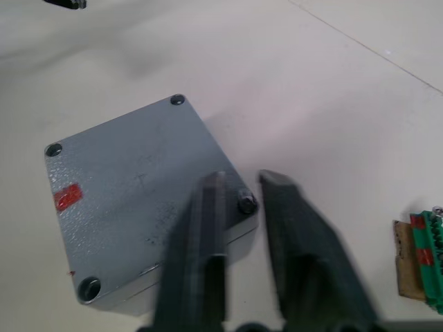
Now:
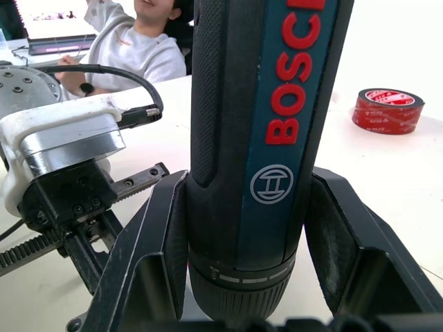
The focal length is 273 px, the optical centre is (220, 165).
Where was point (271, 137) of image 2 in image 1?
moved
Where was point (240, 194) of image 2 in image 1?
moved
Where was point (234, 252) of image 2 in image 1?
moved
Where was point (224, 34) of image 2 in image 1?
moved
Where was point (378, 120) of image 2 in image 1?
out of view
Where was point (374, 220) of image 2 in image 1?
on the gripper
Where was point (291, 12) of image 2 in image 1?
moved
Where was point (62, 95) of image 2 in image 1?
out of view
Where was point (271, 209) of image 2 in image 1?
moved
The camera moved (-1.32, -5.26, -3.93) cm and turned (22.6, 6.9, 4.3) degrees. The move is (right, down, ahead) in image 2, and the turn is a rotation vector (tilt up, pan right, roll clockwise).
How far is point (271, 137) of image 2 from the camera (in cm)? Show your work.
Match in image 1: it moved, so can't triangulate
Depth by eye ≈ 6.3 cm
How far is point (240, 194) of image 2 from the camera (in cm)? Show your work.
Match in image 1: it moved, so can't triangulate
Depth by eye ≈ 6.8 cm
